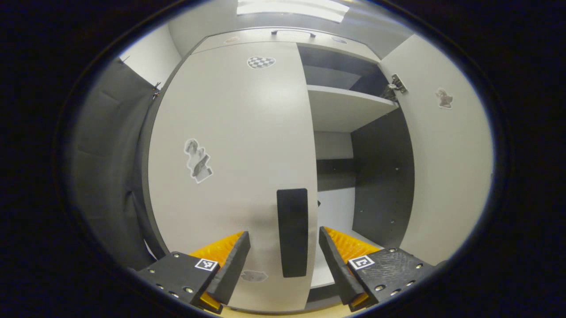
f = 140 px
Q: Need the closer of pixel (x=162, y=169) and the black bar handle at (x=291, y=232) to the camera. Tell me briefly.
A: The black bar handle at (x=291, y=232), I think.
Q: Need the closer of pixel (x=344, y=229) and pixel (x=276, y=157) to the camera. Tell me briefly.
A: Pixel (x=276, y=157), I think.
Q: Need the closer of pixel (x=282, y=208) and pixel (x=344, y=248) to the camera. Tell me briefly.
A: Pixel (x=344, y=248), I think.
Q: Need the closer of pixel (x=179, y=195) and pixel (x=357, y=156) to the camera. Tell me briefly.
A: Pixel (x=179, y=195), I think.
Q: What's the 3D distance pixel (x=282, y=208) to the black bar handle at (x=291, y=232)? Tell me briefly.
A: Roughly 32 millimeters.
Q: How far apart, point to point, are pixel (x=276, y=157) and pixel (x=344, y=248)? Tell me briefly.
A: Around 136 millimeters.
